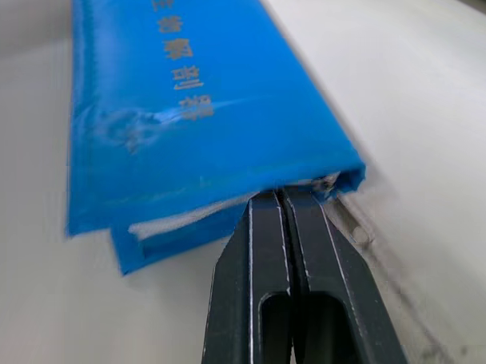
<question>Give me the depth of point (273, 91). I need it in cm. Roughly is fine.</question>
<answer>about 11 cm</answer>
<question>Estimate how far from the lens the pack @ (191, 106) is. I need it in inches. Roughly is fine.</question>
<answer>about 4 in</answer>
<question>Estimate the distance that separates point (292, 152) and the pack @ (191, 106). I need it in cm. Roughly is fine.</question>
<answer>about 4 cm</answer>
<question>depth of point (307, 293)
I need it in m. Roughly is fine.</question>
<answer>about 0.06 m</answer>
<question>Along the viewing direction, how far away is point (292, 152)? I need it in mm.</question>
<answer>about 94 mm</answer>
